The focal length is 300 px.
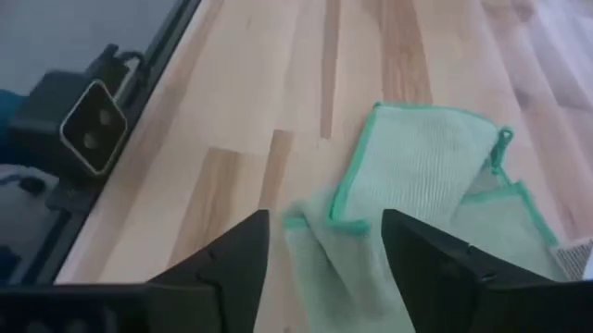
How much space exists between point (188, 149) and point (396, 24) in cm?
25.9

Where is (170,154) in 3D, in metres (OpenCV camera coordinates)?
(-0.086, -0.009, 0.205)

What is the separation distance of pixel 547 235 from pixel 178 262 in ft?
0.754

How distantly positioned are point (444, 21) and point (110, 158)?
36.2 centimetres

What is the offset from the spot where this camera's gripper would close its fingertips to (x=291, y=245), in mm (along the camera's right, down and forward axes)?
(-14, 28, 74)

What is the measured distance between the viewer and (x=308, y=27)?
300mm

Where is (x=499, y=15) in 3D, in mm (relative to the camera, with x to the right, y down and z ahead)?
(249, -189, 367)

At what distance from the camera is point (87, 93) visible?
0.161m

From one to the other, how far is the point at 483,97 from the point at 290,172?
20.6cm

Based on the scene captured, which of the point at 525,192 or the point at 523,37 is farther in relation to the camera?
the point at 523,37

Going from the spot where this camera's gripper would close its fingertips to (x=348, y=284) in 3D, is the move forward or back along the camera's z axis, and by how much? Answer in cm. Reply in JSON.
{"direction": "forward", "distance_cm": 6.0}

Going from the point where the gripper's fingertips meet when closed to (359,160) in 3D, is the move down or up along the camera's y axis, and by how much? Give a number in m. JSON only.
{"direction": "up", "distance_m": 0.024}

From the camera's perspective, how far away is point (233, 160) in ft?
0.688

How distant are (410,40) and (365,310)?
0.888 ft

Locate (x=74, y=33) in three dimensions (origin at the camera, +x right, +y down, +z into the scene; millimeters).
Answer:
(-188, -114, 252)

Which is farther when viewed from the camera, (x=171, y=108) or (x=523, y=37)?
(x=523, y=37)

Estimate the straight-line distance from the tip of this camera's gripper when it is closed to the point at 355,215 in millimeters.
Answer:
69

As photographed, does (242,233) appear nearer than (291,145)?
Yes

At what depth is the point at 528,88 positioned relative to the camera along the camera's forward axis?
30.0cm

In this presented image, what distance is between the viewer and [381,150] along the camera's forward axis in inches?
8.10

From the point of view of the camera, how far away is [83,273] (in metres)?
0.160

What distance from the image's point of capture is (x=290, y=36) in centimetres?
28.9

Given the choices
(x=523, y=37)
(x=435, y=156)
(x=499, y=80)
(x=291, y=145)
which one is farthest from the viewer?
(x=523, y=37)

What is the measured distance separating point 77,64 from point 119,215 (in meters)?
0.139

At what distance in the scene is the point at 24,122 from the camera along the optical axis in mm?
145

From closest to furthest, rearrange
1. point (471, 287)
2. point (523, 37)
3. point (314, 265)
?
point (471, 287) → point (314, 265) → point (523, 37)

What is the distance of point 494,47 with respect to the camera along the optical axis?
32.8cm
